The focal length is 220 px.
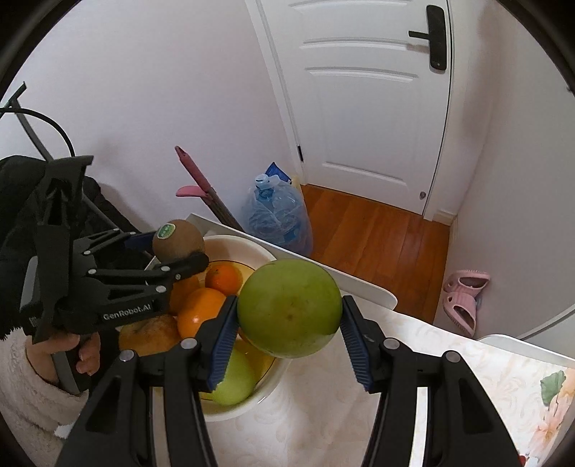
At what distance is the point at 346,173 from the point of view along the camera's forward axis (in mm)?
1167

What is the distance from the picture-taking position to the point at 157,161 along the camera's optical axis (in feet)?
1.943

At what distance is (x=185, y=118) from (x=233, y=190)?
0.409 m

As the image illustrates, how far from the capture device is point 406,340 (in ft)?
0.546

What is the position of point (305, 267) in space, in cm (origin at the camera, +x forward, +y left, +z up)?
(10.3, -0.8, -1.1)

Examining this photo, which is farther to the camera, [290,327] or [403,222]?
[403,222]

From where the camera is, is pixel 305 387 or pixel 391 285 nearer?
pixel 305 387

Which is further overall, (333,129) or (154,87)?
(333,129)

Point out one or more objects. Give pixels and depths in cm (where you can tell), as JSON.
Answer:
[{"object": "green fruit", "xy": [234, 381], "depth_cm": 14.1}, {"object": "blue water jug", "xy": [279, 219]}, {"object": "green apple", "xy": [289, 309], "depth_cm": 8.9}]

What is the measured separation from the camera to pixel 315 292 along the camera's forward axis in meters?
0.094

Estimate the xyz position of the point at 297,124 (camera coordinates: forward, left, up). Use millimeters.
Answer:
(1044, -47, 637)

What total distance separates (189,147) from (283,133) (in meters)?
0.594

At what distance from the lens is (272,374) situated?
0.155m

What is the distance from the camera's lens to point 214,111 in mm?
697

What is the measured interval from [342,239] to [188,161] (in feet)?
2.973

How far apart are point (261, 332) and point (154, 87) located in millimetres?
761

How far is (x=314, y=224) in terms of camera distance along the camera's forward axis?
1216mm

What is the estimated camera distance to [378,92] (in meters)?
0.686
